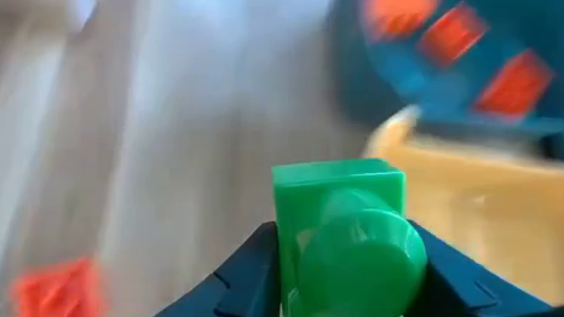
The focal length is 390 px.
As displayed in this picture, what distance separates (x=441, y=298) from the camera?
6.7 cm

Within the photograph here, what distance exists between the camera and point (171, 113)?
25.5cm

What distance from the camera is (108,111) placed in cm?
24.5

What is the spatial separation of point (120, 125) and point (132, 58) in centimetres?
4.8

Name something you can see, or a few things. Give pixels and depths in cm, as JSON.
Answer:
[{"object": "green block", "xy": [345, 255], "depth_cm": 7.4}]

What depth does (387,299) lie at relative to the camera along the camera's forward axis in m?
0.075

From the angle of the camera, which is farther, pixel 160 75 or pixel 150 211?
pixel 160 75

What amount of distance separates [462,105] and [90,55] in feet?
0.906

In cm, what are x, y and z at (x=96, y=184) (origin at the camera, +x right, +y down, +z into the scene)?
(-10.7, 1.5, 22.9)

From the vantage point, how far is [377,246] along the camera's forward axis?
0.073 meters

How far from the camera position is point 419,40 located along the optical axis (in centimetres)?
31.5

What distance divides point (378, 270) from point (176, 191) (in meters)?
0.185

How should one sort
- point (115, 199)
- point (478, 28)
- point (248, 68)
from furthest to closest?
point (478, 28)
point (248, 68)
point (115, 199)

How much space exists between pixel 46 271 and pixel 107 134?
0.272ft

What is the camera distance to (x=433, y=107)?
308 mm

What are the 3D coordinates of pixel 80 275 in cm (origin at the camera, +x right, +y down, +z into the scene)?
(-9.7, 5.6, 18.9)

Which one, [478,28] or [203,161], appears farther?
[478,28]

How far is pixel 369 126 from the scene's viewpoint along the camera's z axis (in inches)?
11.02
